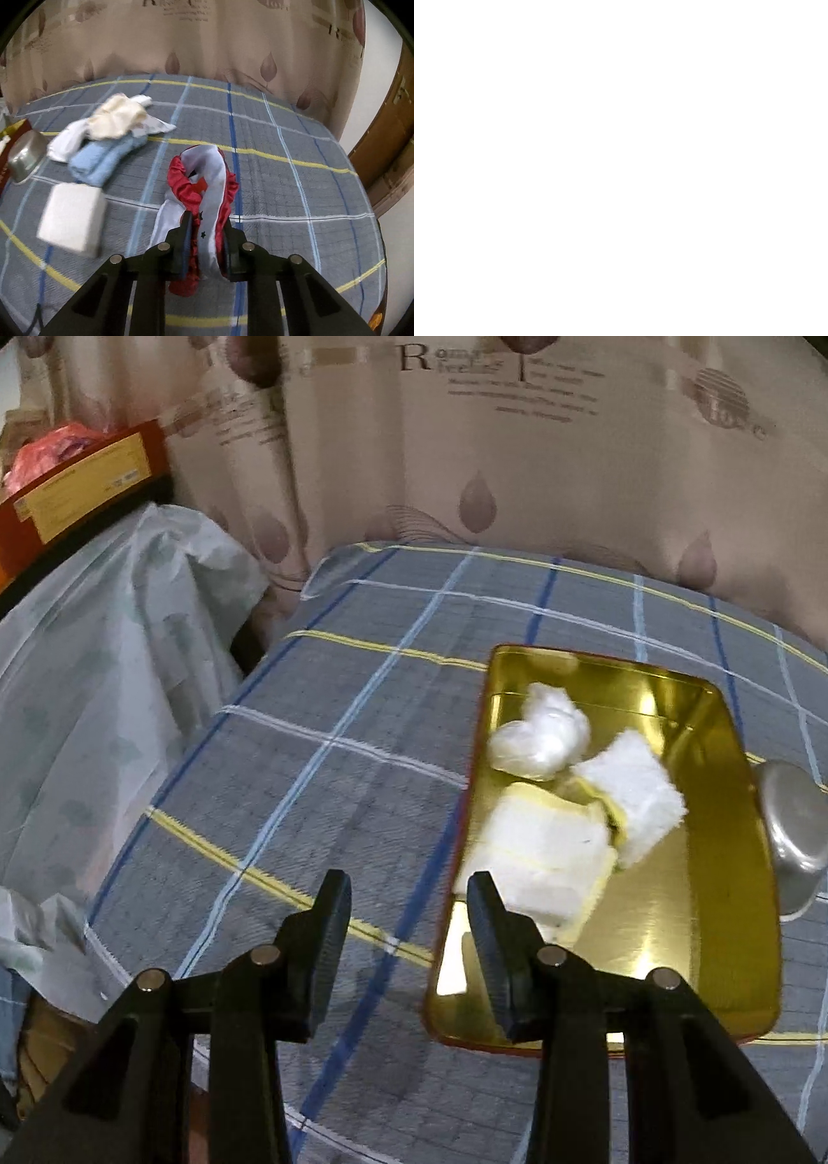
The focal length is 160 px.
Which is farther from the spot the photo was taken from, the surface at (285,83) or the surface at (213,295)? Return JSON.
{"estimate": "surface at (285,83)"}
Which of the red-and-silver cloth near (207,204) and the surface at (117,198) is at the front, depth-wise? Return JSON.
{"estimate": "red-and-silver cloth near (207,204)"}
The surface at (151,253) or the surface at (262,210), farther from camera? Return JSON.
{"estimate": "surface at (262,210)"}
